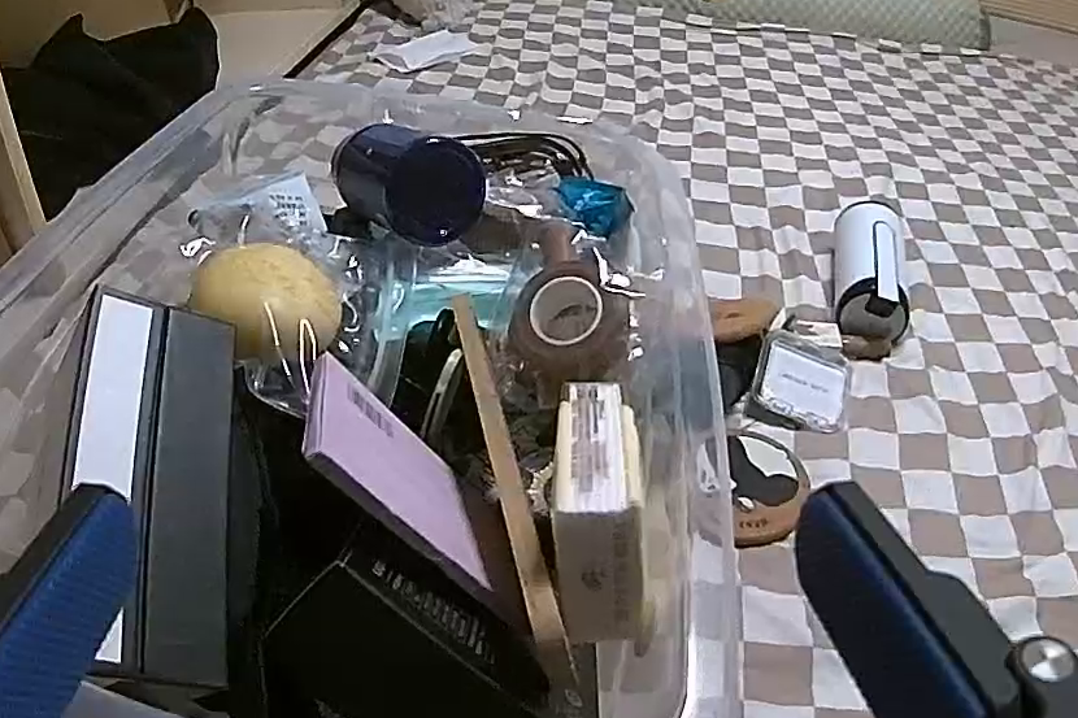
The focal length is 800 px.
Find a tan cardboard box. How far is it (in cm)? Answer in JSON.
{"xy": [598, 518], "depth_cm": 20.4}
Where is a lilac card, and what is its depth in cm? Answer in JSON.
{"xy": [396, 490], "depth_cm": 22.4}
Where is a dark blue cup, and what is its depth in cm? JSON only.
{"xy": [414, 185], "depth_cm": 35.9}
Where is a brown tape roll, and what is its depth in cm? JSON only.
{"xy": [565, 310], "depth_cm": 33.0}
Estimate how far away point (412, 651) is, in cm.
20.0
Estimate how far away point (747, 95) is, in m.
0.959
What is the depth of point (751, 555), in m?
0.421
